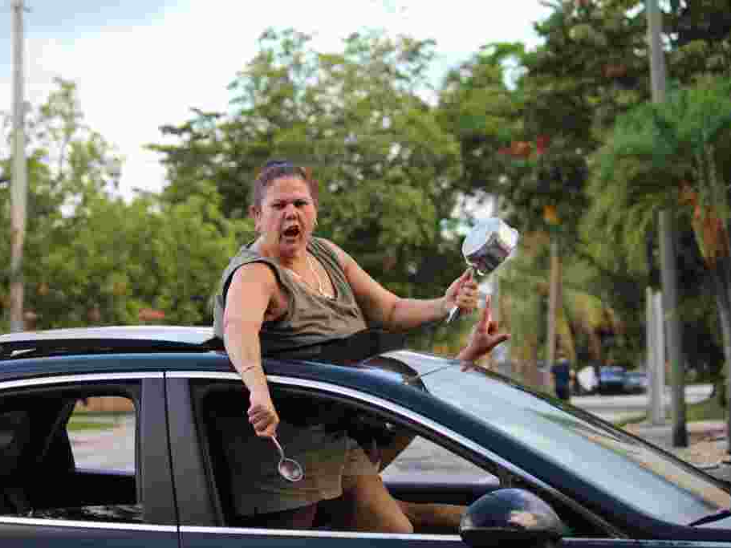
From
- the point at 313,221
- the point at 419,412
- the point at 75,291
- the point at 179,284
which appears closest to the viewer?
the point at 419,412

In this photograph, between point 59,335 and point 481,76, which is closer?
point 59,335

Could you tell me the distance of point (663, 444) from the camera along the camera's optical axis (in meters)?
22.2

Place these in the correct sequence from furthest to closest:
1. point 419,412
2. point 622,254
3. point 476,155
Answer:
point 476,155 → point 622,254 → point 419,412

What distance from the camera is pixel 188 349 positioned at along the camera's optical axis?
368cm

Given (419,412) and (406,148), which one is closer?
(419,412)

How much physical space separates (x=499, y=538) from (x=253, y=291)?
1.03 m

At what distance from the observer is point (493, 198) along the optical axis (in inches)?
1819

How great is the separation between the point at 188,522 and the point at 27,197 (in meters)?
28.5

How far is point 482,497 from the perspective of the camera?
310 cm

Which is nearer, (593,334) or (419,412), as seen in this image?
(419,412)

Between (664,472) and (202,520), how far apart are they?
3.91 feet

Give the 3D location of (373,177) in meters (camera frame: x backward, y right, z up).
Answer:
(-43.25, 0.23, 2.81)

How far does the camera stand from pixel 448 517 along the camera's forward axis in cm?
431

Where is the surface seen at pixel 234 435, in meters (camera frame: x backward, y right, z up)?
(-3.61, -0.32, -0.39)

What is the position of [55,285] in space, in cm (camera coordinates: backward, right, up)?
(-3043, -636, -23)

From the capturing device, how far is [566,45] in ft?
84.4

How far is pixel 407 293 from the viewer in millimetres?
44840

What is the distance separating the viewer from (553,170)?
2587cm

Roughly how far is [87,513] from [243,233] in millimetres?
41728

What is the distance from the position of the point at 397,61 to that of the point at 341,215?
17.7 feet

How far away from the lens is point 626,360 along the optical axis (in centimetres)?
7890

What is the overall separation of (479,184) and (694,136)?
2829 centimetres
